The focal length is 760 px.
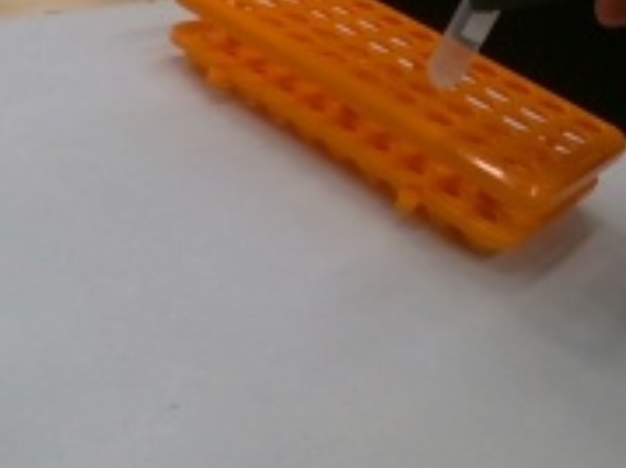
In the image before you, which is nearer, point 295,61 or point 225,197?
point 225,197

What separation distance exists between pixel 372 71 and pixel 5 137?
7.42 inches

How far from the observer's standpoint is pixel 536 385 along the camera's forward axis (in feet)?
1.04

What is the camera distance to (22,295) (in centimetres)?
27.1

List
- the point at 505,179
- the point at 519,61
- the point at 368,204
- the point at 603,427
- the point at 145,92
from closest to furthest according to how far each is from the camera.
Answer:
the point at 603,427
the point at 505,179
the point at 368,204
the point at 145,92
the point at 519,61

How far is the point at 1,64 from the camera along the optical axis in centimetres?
40.5

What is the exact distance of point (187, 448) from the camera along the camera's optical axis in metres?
0.24

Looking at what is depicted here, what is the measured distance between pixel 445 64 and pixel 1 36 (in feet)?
0.83

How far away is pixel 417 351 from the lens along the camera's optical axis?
12.33 inches

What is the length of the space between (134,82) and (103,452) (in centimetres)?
25.7

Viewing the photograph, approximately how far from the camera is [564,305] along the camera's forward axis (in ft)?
1.22

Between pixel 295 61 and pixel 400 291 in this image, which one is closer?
pixel 400 291

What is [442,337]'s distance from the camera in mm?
325

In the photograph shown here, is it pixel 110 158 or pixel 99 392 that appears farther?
pixel 110 158

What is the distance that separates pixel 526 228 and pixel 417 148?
65 millimetres

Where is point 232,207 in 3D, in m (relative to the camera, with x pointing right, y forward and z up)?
(-0.038, 0.356, 0.012)

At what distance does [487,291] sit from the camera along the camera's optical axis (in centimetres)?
36.2

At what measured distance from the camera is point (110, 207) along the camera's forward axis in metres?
0.33

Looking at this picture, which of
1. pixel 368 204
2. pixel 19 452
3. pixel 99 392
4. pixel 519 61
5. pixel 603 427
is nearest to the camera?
pixel 19 452

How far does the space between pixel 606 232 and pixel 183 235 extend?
0.24m

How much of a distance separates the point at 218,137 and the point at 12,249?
0.480ft

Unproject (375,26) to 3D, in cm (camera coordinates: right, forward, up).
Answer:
(3.6, 47.3, 12.4)

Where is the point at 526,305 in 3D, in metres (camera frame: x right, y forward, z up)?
(0.097, 0.362, -0.034)
